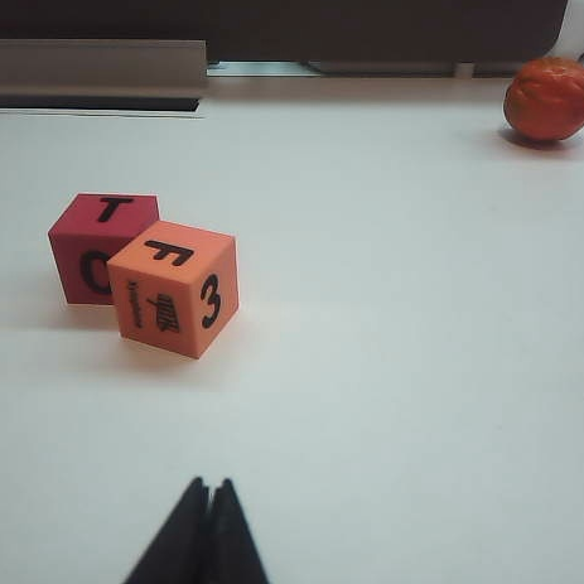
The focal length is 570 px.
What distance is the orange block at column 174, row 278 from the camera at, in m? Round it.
0.29 meters.

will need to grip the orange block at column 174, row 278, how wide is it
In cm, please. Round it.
8 centimeters.

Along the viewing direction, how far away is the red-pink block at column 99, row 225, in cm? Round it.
33 centimeters.

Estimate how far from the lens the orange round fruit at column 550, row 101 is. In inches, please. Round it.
20 inches.

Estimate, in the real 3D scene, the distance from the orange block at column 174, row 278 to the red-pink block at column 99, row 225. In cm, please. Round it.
7 centimeters.

